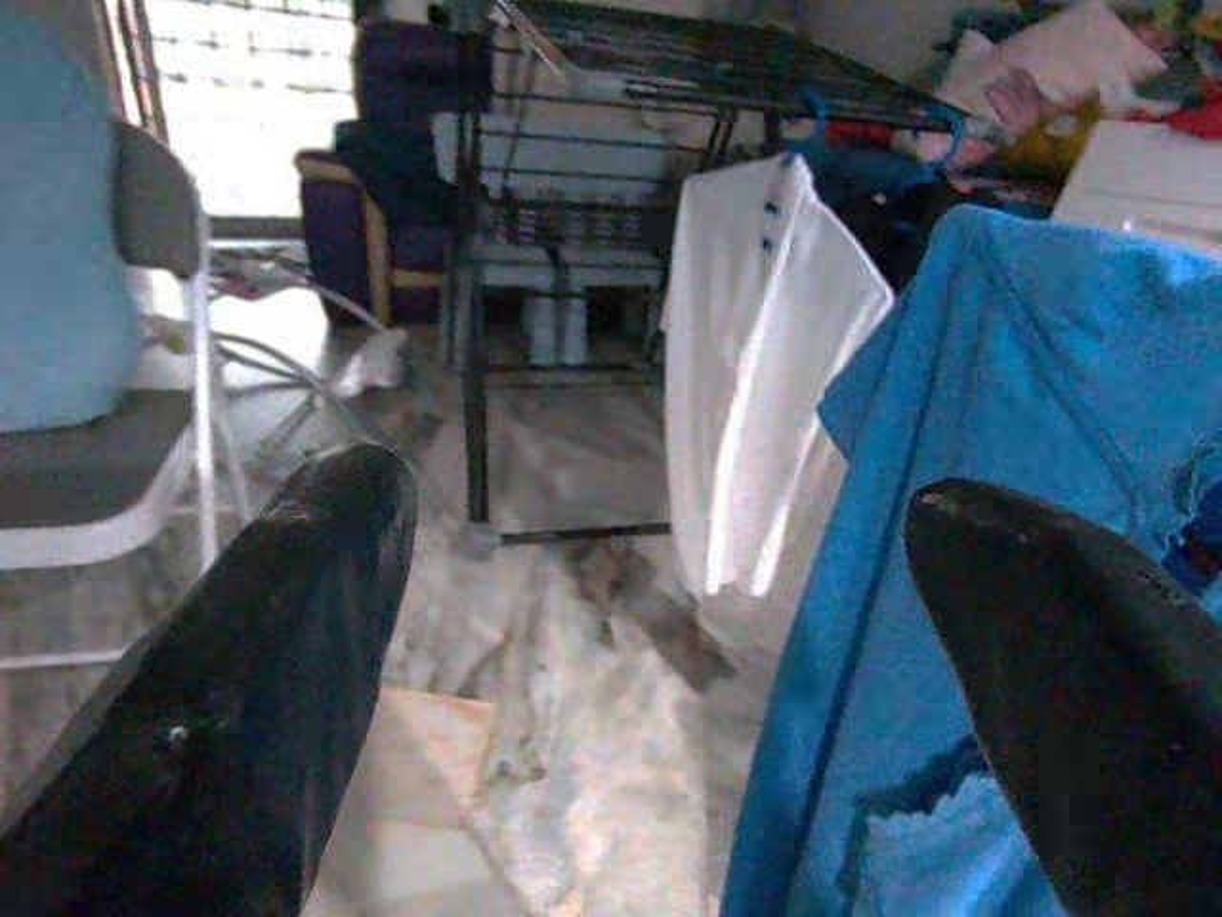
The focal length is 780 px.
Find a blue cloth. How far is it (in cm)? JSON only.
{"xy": [69, 339], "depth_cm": 84.0}
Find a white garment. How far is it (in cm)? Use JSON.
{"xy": [774, 297], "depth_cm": 85.6}
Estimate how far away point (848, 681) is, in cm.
44.2
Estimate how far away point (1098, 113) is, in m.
1.299
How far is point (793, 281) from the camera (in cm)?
86.3
